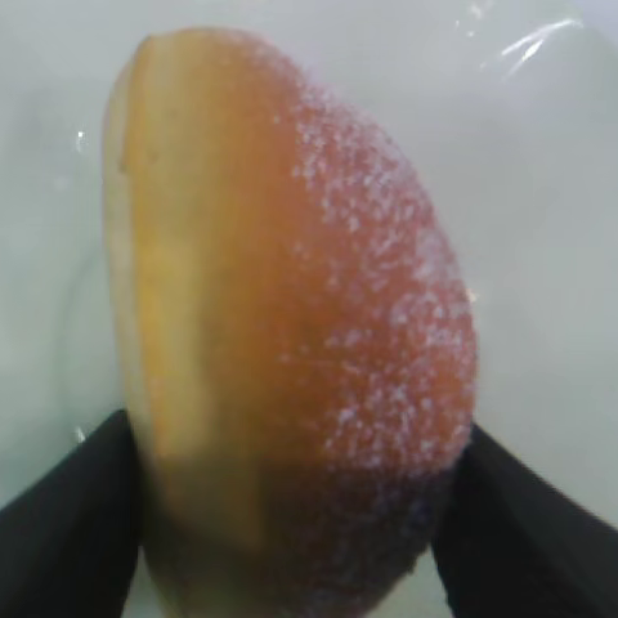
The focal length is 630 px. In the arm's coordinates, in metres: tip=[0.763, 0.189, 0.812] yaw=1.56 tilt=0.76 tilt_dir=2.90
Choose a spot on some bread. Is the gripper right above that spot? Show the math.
Bread: pixel (295, 335)
Spot straight below the gripper: (287, 455)
Gap right in the picture ~ -0.008 m
Gap up in the picture ~ 0.011 m
Picture right, in the arm's axes = (cos(yaw), sin(yaw)) = (cos(1.56), sin(1.56)) = (0.011, 1.000)
Picture up, in the arm's axes = (-sin(yaw), cos(yaw)) = (-1.000, 0.011)
Move = gap right * picture right + gap up * picture up = -0.008 * (0.011, 1.000) + 0.011 * (-1.000, 0.011) = (-0.011, -0.008) m
Goal = tip + move = (0.763, 0.189) + (-0.011, -0.008) = (0.752, 0.181) m
Distance to move = sqrt((-0.011)**2 + (-0.008)**2) = 0.014 m
Lined up (within 0.02 m)? 0.014 < 0.02, so yes
